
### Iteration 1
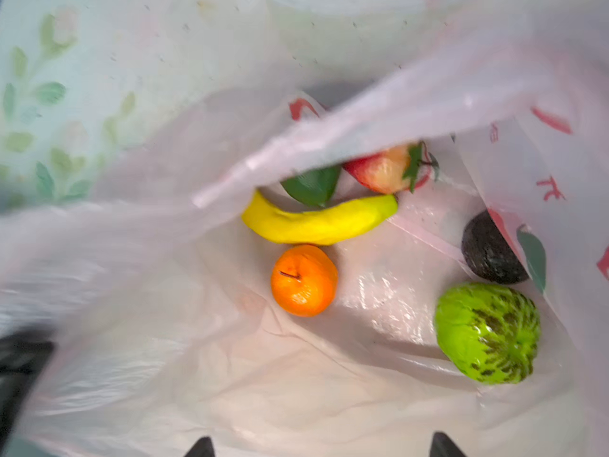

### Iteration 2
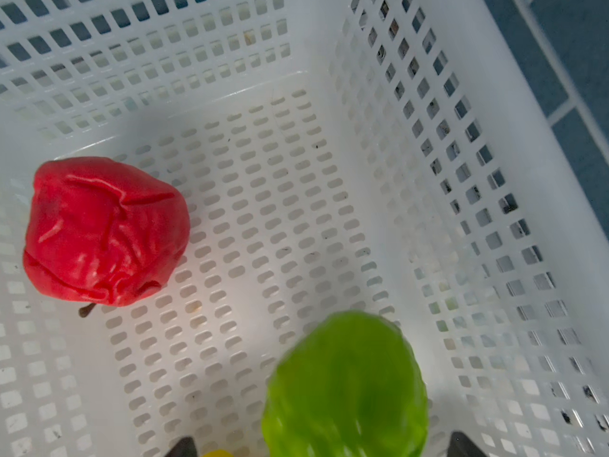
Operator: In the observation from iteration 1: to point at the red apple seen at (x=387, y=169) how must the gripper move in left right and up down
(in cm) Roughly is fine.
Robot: right 6 cm, then up 3 cm
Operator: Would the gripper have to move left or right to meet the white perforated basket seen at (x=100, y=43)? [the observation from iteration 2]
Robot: left
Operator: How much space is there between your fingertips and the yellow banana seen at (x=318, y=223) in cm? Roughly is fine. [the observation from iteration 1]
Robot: 21 cm
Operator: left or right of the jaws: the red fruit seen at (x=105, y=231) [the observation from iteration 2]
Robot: left
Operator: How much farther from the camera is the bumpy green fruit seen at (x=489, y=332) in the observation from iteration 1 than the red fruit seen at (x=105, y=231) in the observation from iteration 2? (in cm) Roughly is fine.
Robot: 9 cm
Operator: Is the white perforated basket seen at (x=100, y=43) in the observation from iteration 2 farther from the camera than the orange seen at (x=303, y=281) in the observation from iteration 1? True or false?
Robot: false
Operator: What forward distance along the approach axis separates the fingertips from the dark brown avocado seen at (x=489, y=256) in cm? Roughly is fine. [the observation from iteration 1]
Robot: 17 cm
